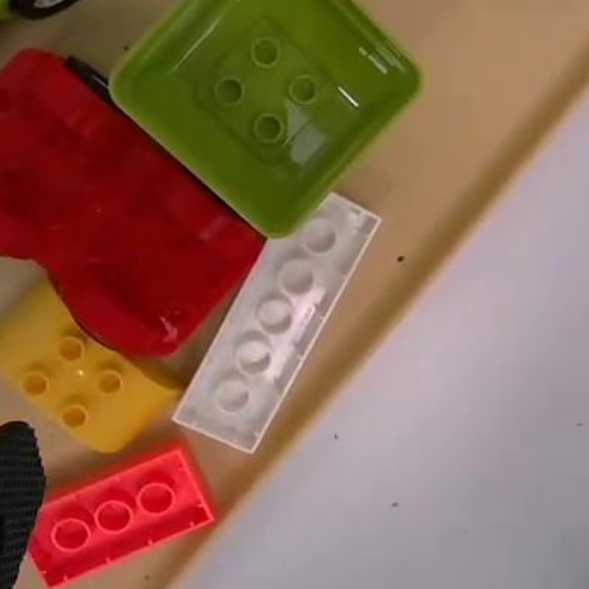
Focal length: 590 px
Query: Which side of the red brick at 123,514, left or right from the camera's view, can a gripper come in from sideways with no risk of bumping the white brick at 276,323?
Result: left
Query: Starting above the white brick at 276,323, does the gripper need to move right in the image to reach the yellow brick at 76,374?
Result: no
Query: Taking the yellow brick at 76,374 as zero, is the gripper's sideways error toward the camera's left or right?
Result: right
Query: Scanning the photo from top to bottom, which of the yellow brick at 76,374 or the red brick at 123,514 would you reach last?
Result: the red brick
